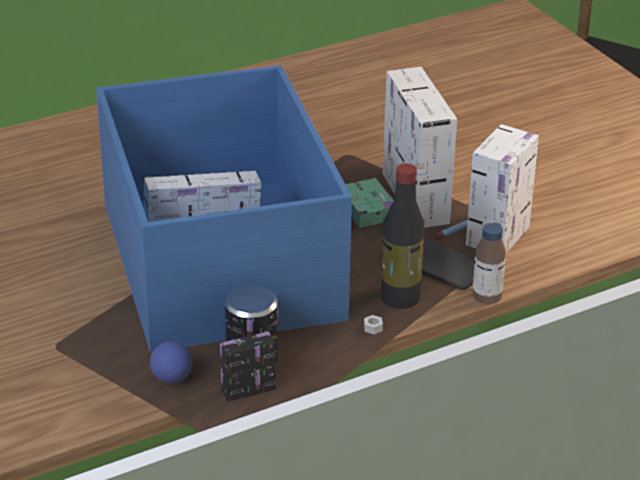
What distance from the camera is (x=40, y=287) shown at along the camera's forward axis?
8.303 feet

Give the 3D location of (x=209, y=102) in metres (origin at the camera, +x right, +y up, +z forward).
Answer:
(-0.177, 0.220, 2.653)

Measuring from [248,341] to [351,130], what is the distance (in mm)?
735

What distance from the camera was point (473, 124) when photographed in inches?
116.00

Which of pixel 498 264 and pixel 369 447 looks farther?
pixel 498 264

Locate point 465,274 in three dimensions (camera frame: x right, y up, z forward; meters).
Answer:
(0.225, -0.053, 2.556)

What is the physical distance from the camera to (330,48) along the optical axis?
3174 millimetres

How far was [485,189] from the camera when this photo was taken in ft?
8.395

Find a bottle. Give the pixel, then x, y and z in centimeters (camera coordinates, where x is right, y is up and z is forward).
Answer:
(489, 265), at (25.3, -3.8, 246.8)

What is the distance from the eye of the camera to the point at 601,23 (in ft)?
16.450

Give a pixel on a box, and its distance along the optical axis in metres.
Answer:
(420, 140), 2.575 metres

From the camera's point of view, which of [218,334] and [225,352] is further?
[218,334]

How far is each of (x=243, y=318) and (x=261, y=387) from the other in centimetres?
10.3

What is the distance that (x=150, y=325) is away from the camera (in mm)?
2376

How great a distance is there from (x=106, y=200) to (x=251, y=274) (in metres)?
0.413

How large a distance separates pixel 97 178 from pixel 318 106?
0.447 metres

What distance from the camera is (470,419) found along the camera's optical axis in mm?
2013

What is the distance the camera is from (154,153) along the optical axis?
105.47 inches

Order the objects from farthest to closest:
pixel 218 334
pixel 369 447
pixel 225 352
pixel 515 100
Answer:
pixel 515 100 → pixel 218 334 → pixel 225 352 → pixel 369 447
